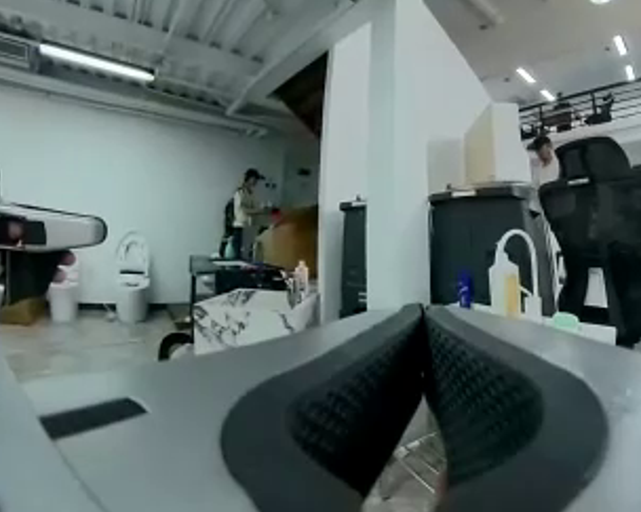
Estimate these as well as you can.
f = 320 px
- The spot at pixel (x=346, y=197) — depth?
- 2.43 meters
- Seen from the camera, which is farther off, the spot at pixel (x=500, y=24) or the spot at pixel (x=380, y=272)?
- The spot at pixel (x=500, y=24)
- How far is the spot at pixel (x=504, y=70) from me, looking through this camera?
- 5.84 meters
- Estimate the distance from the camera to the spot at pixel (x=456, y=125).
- 3.13 meters
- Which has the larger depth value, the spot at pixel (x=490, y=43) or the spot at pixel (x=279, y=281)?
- The spot at pixel (x=490, y=43)
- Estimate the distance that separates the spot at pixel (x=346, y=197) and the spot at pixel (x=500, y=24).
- 7.32 meters
